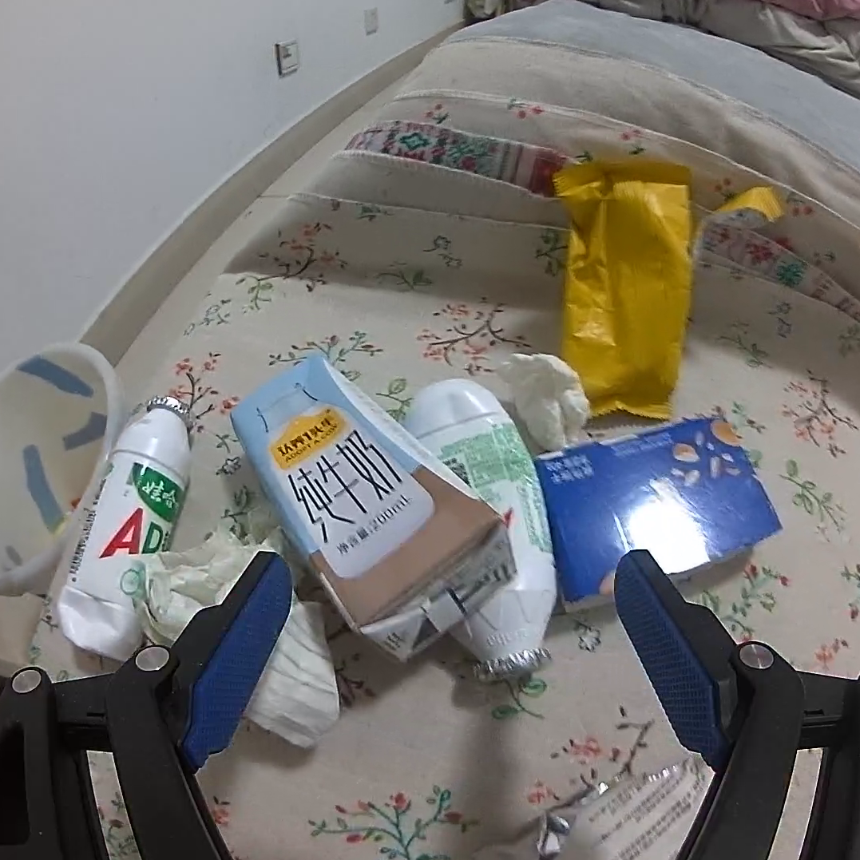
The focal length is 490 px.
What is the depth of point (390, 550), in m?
0.124
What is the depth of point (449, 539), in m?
0.122
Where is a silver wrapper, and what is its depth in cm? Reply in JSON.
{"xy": [611, 830], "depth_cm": 11.1}
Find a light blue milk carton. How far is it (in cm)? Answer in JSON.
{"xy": [362, 472], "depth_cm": 14.6}
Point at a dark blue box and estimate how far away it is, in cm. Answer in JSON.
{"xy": [658, 503], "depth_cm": 16.8}
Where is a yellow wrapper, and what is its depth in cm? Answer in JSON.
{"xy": [626, 298], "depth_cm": 20.3}
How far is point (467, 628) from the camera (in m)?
0.143
